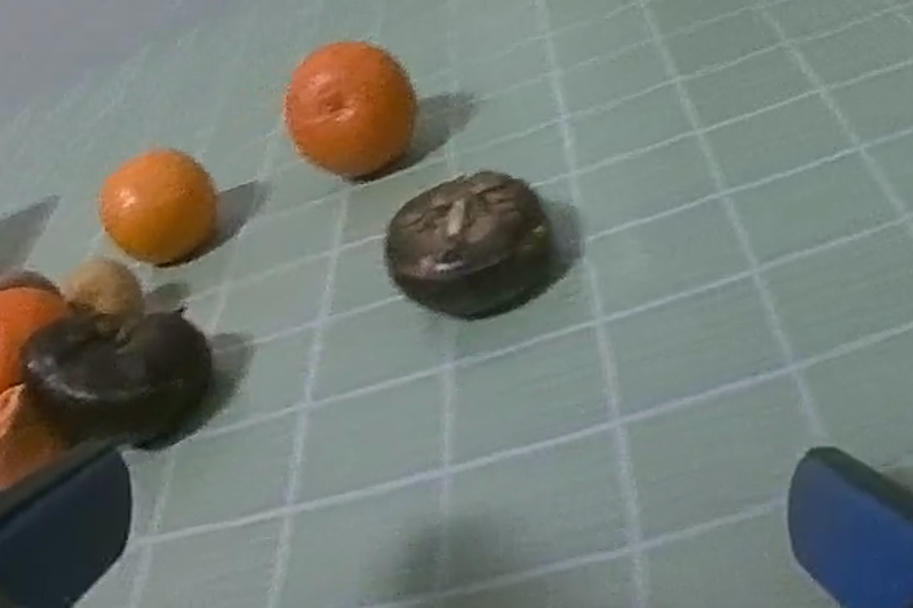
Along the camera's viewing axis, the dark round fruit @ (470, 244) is 23.7 cm out.
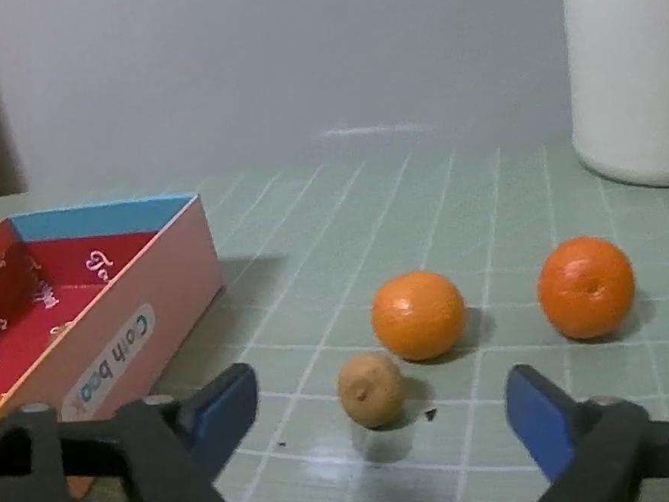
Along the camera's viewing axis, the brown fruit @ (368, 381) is 19.9 cm out.
